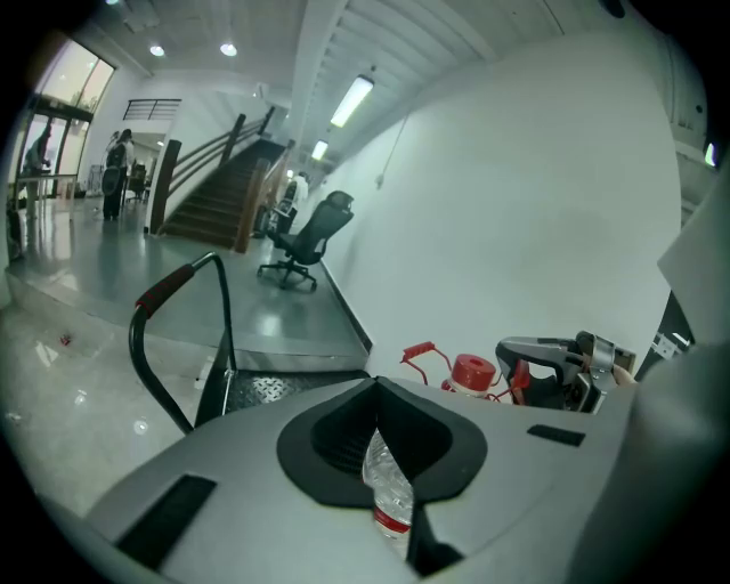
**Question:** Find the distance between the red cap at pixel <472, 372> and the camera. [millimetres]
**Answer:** 194 millimetres.

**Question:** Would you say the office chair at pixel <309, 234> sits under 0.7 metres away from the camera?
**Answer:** No.

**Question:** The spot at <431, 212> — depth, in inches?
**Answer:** 37 inches.

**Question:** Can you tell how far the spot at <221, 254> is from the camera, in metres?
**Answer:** 1.82 metres.

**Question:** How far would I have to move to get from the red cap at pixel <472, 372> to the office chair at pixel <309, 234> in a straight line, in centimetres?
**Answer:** 168 centimetres.

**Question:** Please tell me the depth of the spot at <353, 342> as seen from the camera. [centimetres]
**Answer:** 130 centimetres.

